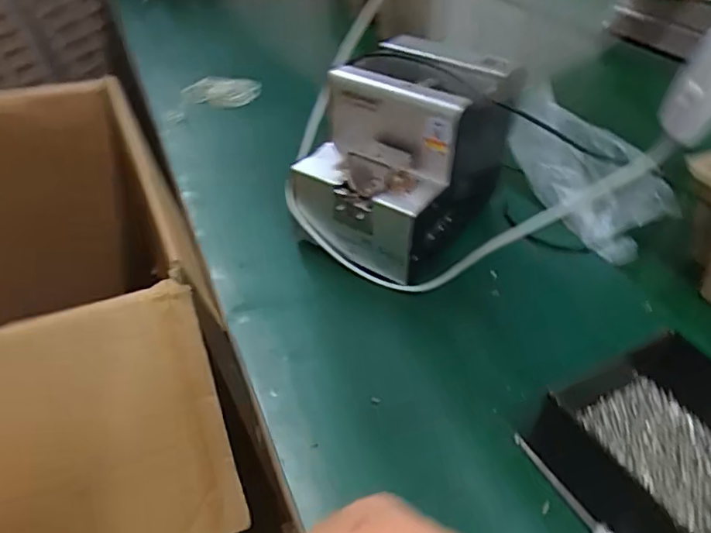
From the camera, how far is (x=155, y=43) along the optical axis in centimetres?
130.6

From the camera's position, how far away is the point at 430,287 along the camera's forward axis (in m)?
0.455

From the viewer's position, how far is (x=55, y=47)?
1.361 m

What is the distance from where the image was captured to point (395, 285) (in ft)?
1.527

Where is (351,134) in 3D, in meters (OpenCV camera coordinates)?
(-0.004, -0.112, 0.475)

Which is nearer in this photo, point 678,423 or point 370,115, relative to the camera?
point 678,423

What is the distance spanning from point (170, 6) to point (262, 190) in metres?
0.779

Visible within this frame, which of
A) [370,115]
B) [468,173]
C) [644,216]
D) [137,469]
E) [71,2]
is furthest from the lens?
[71,2]

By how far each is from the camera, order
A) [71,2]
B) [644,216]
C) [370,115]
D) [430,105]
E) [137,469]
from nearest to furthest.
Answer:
[137,469]
[430,105]
[370,115]
[644,216]
[71,2]

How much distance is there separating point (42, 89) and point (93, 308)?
13.55 inches

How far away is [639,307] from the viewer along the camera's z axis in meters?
0.473

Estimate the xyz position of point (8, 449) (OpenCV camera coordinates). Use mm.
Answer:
(-213, 112, 344)

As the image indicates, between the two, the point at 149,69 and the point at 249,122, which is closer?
the point at 249,122

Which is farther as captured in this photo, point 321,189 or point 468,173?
point 468,173

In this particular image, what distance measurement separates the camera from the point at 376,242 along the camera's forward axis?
17.99 inches

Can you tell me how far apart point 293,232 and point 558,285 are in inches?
9.43

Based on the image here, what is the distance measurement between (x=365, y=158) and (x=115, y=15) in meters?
1.193

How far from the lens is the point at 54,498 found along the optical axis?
35.1cm

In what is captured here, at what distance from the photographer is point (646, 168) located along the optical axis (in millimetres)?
499

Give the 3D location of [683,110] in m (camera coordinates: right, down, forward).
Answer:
(0.173, -0.082, 0.297)

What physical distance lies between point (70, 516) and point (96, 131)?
1.281ft

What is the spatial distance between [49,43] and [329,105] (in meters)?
1.177

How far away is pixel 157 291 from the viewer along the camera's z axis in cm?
37.5
